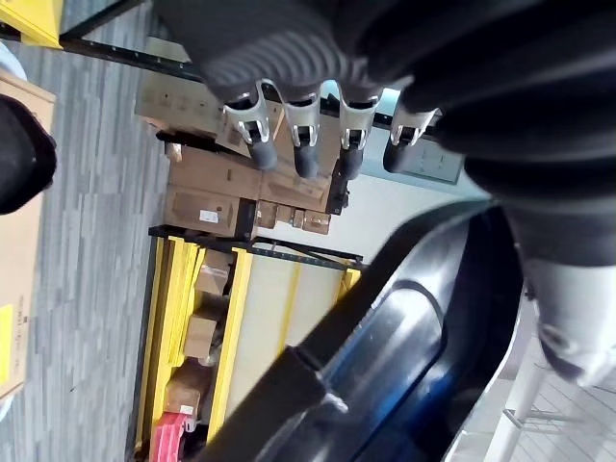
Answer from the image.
Comparing how far the spot at (442, 94) and the spot at (38, 333) are from the camera, the nearer is the spot at (442, 94).
The spot at (454, 327) sits 7.8 in from the camera.
In terms of distance to the camera, between the spot at (313, 59) and the spot at (320, 324) the larger belongs to the spot at (320, 324).
Out of the spot at (118, 60) and the spot at (195, 44), the one further from the camera is the spot at (118, 60).
